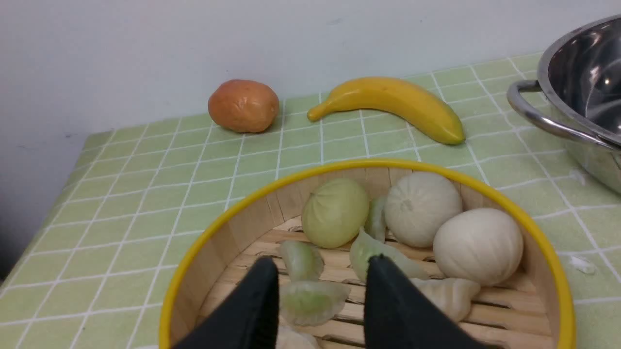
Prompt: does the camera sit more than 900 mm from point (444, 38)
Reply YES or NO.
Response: NO

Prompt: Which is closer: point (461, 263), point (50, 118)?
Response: Looks like point (461, 263).

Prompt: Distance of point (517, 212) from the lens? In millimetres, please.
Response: Approximately 254 mm.

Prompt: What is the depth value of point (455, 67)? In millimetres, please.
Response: Roughly 502 mm from the viewpoint.

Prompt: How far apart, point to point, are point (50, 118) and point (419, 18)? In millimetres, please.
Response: About 450 mm.

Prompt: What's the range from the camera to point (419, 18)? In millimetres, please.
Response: About 479 mm from the camera.

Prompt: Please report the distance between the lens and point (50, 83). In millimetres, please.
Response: Close to 508 mm.

